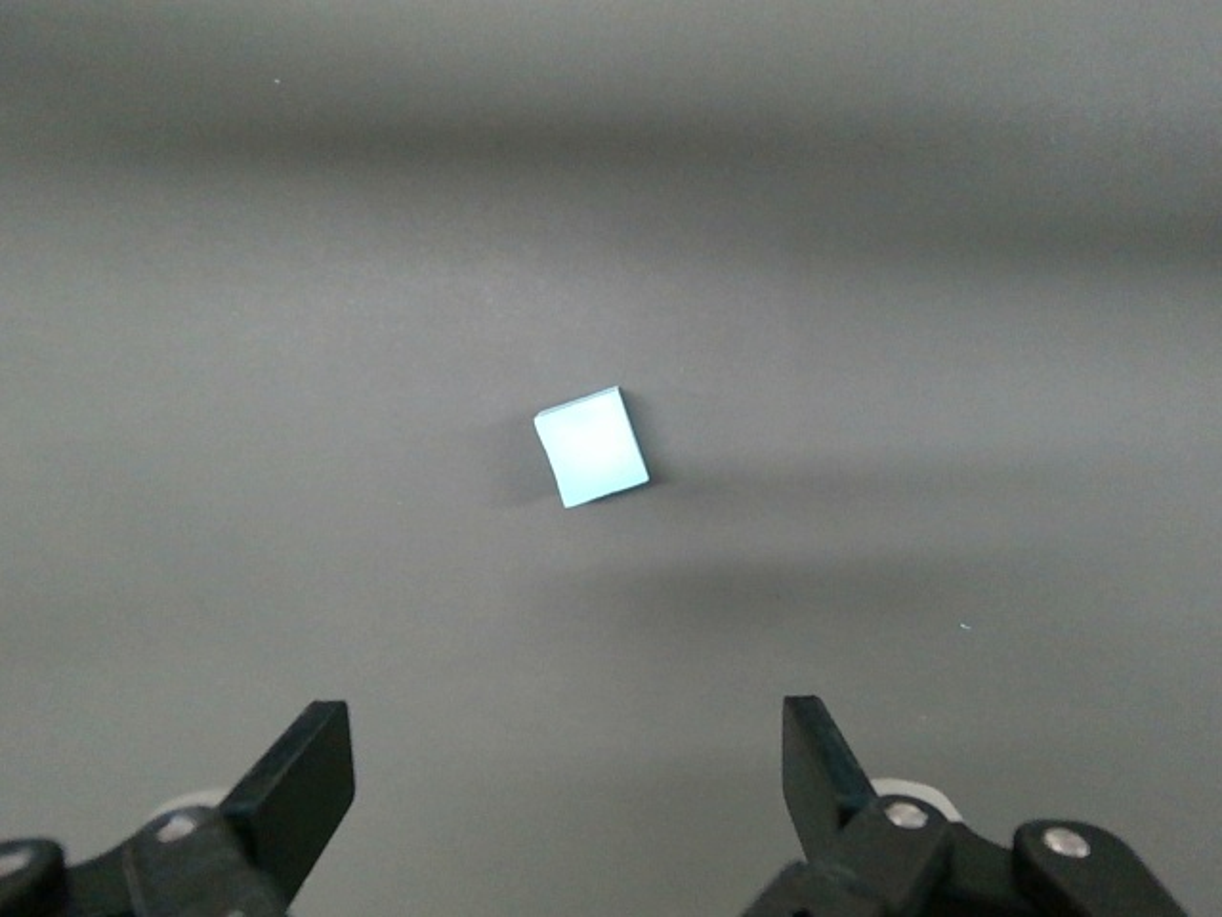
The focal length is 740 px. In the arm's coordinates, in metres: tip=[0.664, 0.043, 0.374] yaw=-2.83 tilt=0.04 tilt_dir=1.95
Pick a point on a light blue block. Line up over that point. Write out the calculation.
Light blue block: at (587, 438)
Going straight down, the gripper lands at: (602, 488)
Gap right in the image: about -0.007 m
Gap up in the image: about 0.042 m
Image right, in the arm's axes = (cos(yaw), sin(yaw)) = (cos(-2.83), sin(-2.83)) = (-0.952, -0.307)
Image up, in the arm's axes = (-sin(yaw), cos(yaw)) = (0.307, -0.952)
Move = gap right * image right + gap up * image up = -0.007 * (-0.952, -0.307) + 0.042 * (0.307, -0.952) = (0.020, -0.038) m
Goal = tip + move = (0.664, 0.043) + (0.020, -0.038) = (0.684, 0.005) m
Distance to move = sqrt(0.020^2 + (-0.038)^2) = 0.043 m
Lined up before the move (within 0.02 m)? 0.043 >= 0.02, so no
